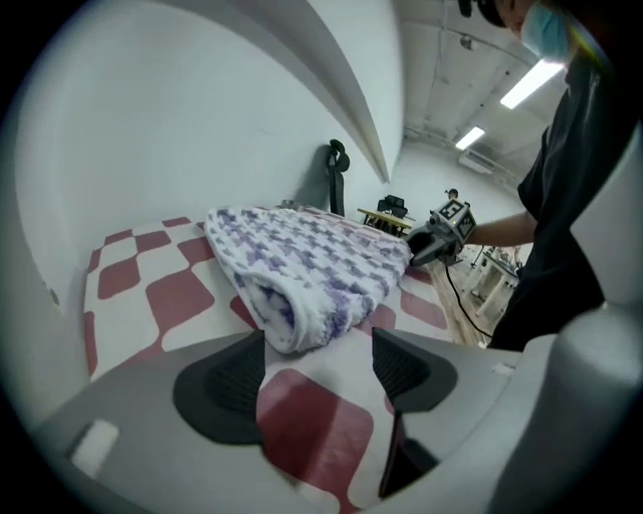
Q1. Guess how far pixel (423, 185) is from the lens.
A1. about 342.2 cm

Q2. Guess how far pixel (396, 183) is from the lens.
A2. about 369.7 cm

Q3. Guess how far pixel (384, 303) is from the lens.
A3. about 20.4 cm

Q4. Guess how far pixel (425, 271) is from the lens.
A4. about 35.1 cm

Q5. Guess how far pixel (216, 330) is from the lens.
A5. about 11.3 cm

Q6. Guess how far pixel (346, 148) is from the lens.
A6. about 106.1 cm

